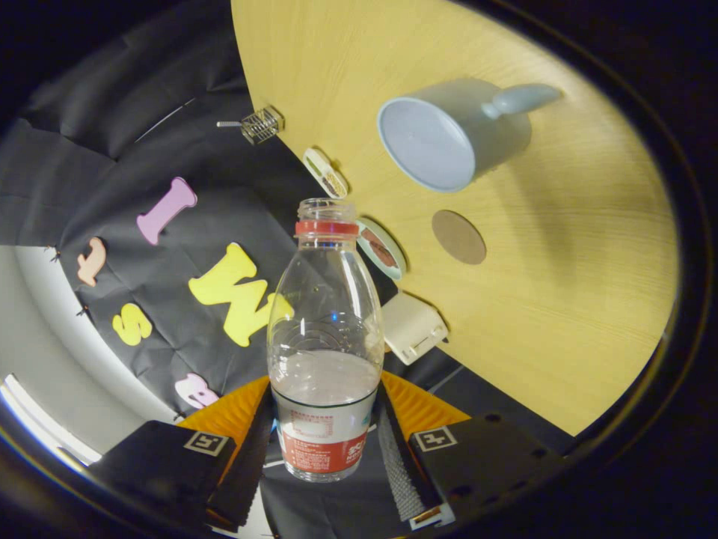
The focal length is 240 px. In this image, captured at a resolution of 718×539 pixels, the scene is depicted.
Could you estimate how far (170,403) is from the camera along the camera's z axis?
78.4cm

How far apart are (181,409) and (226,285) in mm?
880

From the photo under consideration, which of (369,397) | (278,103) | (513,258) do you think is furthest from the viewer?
(278,103)

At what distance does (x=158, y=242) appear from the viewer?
0.685 meters

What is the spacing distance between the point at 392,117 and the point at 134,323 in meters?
1.212

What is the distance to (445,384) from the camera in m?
0.896

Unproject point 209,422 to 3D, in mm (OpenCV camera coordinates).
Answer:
(-59, 73, 67)

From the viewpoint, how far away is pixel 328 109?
0.325m

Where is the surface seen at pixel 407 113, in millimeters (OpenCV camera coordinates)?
(35, -112, 122)

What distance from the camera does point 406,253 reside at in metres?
0.594

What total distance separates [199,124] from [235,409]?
1046 mm

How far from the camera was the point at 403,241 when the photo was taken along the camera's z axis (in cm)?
54.9

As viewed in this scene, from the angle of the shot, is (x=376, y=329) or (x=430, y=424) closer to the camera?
(x=430, y=424)

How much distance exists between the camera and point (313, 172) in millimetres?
625

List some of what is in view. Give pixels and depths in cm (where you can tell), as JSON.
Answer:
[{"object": "wooden table", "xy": [582, 314]}, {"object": "bottle", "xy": [324, 337], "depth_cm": 9.7}, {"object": "round brown coaster", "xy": [459, 236], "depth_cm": 33.2}, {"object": "pale blue cup", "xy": [448, 138], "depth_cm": 11.9}]

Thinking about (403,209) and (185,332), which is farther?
(185,332)

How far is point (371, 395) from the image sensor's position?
104mm

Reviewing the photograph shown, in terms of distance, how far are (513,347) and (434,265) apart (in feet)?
0.827
